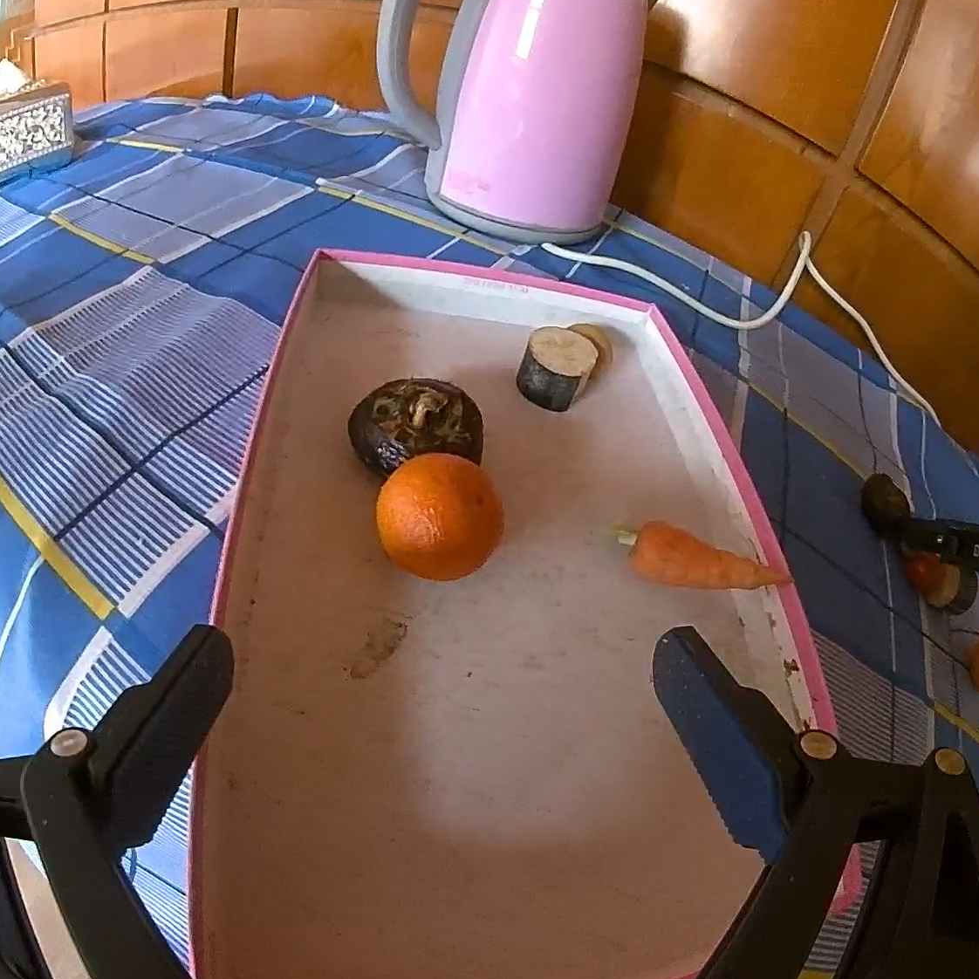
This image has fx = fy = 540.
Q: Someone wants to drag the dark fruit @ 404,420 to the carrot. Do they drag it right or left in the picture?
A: right
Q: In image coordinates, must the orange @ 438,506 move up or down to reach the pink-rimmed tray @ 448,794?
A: down
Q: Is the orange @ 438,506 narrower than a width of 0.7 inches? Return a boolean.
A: false
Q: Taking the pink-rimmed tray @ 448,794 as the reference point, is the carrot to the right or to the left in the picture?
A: right
